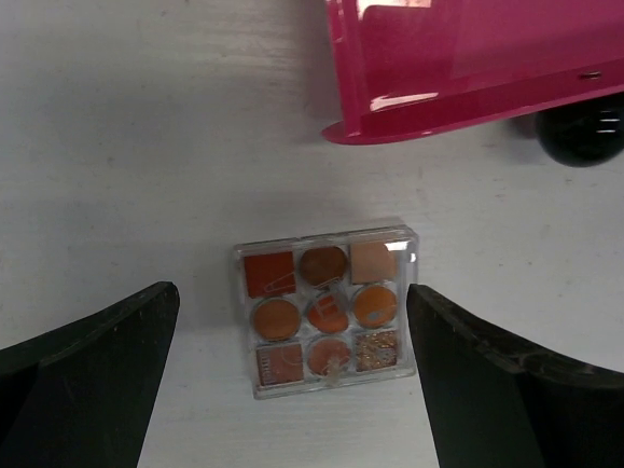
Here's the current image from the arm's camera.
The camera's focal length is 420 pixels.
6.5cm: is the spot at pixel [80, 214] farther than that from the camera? Yes.
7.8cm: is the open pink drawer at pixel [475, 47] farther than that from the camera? Yes.
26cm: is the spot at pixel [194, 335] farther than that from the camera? No.
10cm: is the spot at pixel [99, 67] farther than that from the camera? Yes.
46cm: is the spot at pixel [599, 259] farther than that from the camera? No.
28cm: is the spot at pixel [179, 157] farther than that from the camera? No.
